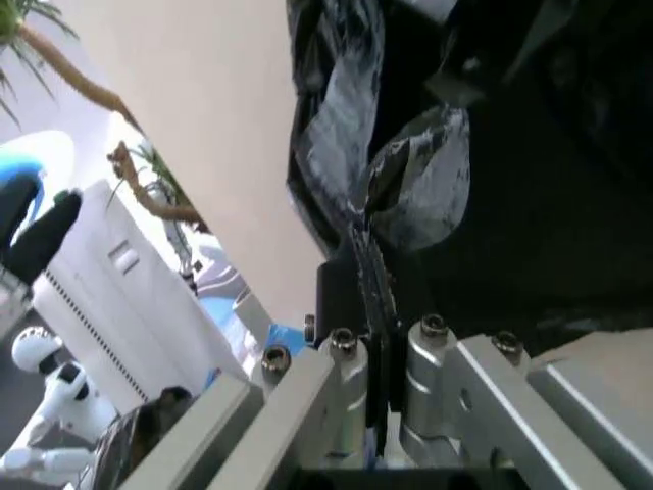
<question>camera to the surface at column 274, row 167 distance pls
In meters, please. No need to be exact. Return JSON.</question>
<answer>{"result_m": 0.52}</answer>
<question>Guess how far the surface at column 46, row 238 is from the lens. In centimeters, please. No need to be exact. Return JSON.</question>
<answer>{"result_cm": 25}</answer>
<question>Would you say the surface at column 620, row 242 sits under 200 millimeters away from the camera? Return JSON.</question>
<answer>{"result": false}</answer>
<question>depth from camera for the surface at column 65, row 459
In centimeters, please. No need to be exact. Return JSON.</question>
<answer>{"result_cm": 170}</answer>
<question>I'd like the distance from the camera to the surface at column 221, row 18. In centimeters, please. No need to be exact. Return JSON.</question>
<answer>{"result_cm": 45}</answer>
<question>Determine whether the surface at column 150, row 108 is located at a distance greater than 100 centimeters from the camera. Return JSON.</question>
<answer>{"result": false}</answer>
